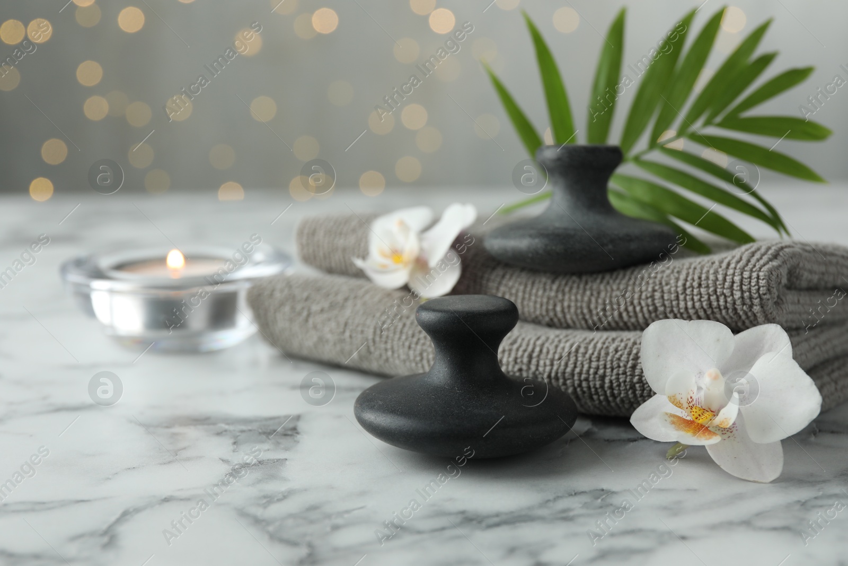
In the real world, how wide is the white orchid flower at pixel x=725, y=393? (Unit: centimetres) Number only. 5.7
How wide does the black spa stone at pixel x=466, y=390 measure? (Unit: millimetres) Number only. 67
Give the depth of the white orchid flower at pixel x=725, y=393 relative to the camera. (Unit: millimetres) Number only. 395
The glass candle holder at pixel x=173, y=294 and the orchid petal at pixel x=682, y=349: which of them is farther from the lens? glass candle holder
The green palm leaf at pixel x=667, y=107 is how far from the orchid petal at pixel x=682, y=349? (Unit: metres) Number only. 0.153
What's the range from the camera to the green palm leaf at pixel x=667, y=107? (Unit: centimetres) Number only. 51.6
